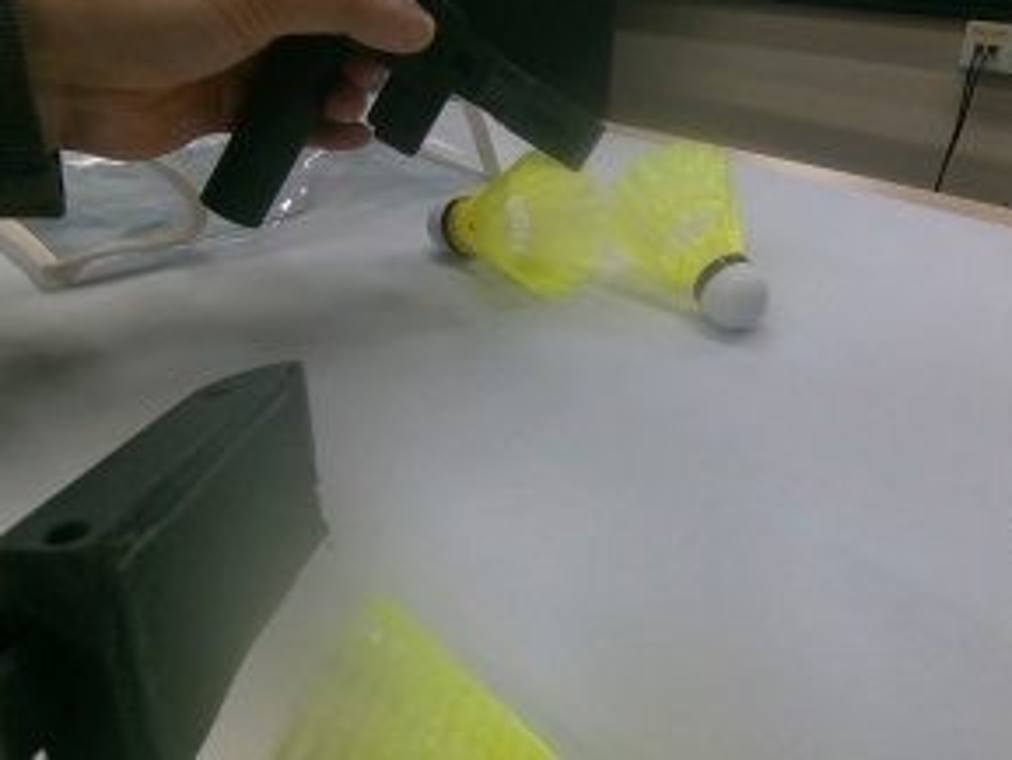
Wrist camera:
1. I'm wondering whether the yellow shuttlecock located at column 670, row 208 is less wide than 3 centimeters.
No
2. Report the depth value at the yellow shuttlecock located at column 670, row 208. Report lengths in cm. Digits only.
31.8
